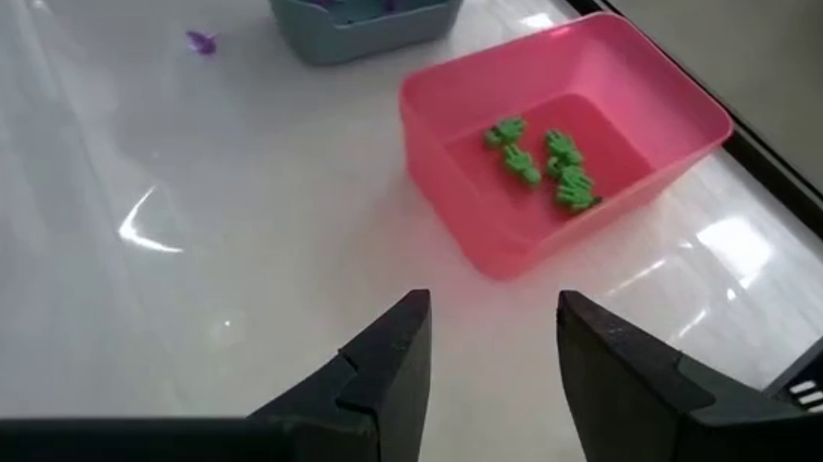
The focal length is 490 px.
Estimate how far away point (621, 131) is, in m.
0.377
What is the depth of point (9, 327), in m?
0.243
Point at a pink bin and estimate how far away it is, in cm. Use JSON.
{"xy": [582, 135], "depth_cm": 37.0}
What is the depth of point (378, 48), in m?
0.367
